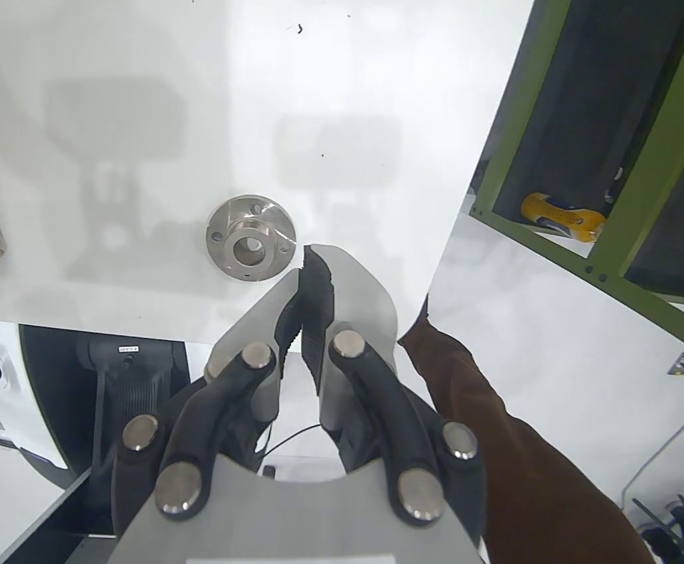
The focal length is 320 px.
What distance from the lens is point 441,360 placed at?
0.79 m

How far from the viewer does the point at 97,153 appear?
0.534ft

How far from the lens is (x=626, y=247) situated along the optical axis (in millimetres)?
462

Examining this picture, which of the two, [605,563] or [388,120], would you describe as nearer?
[388,120]

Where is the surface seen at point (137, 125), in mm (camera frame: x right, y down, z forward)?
(-114, -87, 161)

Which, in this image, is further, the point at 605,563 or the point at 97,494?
the point at 97,494

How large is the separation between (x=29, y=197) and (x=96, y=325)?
0.10m

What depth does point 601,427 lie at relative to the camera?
1528 millimetres

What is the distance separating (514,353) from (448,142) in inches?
48.31

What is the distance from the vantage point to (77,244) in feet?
0.60

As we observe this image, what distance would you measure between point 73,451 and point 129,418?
154 mm

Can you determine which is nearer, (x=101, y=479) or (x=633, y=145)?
(x=101, y=479)

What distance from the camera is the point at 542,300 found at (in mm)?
1142

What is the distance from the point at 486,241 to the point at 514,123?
37.4 cm

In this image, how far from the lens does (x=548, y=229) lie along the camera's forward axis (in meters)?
0.75

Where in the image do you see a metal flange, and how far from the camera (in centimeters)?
[250,247], 19.3 centimeters

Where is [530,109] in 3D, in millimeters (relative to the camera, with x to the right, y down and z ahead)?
(386, -354, 671)

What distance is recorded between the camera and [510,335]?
118.5cm
